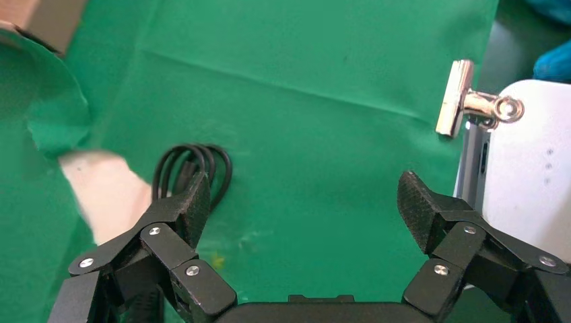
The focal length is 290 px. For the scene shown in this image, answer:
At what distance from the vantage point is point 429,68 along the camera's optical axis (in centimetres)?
28.7

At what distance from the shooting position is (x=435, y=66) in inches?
11.32

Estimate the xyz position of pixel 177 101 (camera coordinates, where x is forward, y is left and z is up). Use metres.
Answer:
(0.296, 0.110, 0.065)

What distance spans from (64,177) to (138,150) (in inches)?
3.26

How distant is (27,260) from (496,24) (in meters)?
0.527

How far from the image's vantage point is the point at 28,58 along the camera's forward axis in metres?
0.308

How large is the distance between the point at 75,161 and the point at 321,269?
267mm

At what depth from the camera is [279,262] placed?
272 mm

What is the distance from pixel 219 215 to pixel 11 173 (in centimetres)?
22.4

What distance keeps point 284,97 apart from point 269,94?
0.015 metres

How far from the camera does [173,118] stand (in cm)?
29.4

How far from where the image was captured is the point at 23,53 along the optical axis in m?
0.307

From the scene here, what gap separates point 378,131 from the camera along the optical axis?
28.2 centimetres

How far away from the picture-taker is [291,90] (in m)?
0.291

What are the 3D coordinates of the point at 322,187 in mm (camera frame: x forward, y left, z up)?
(279, -34, -21)

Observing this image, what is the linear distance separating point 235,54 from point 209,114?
0.221 ft

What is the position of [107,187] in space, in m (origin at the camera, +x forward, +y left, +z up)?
(0.293, 0.180, -0.023)

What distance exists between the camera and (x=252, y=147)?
0.941 feet
